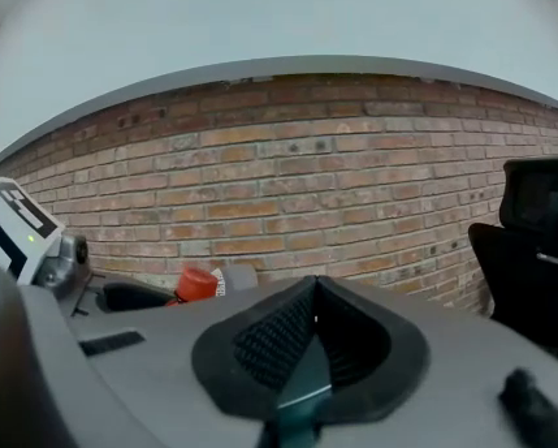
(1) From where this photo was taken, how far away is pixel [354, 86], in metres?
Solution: Depth: 0.511 metres.
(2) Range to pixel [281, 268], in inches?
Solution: Approximately 26.1 inches.
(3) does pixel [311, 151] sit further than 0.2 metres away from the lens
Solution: yes
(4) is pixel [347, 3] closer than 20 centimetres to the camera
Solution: no
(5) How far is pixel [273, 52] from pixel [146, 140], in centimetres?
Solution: ~53.1 centimetres
